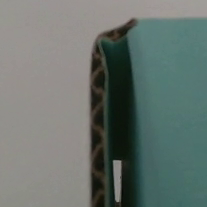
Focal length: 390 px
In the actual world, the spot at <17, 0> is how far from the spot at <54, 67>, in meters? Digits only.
0.047
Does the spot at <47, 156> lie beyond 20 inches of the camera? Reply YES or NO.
NO
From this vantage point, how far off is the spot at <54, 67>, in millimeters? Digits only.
221
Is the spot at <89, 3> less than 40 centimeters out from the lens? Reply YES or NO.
YES
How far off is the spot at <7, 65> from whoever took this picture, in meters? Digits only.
0.203
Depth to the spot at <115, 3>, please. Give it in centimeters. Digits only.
28.1
